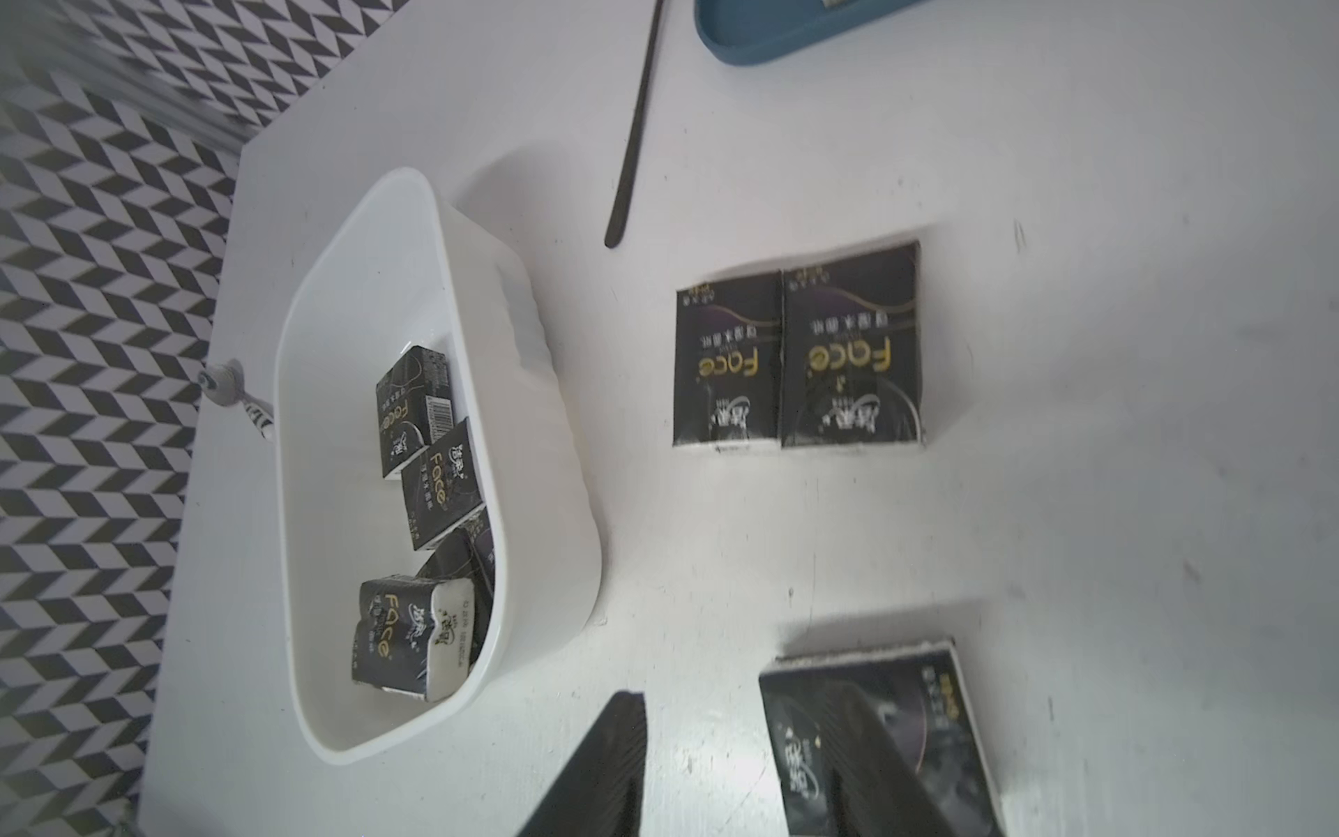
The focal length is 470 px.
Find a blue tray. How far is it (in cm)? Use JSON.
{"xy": [746, 30], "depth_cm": 20.8}
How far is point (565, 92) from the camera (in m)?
0.27
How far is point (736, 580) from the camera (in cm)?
18.4
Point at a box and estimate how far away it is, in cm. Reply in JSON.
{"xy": [415, 420], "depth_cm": 27.0}
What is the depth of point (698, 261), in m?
0.21
